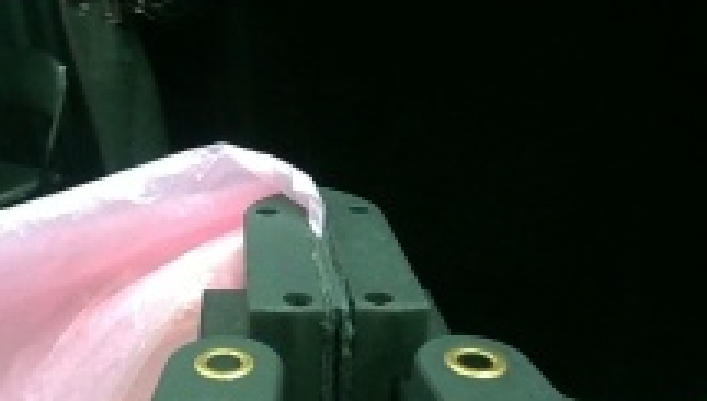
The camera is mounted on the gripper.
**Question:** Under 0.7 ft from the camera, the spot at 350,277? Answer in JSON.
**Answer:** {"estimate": true}

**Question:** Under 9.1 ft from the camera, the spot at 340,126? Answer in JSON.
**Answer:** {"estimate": true}

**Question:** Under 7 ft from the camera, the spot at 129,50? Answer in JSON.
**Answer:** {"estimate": true}

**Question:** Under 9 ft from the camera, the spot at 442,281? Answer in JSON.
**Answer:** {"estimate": true}

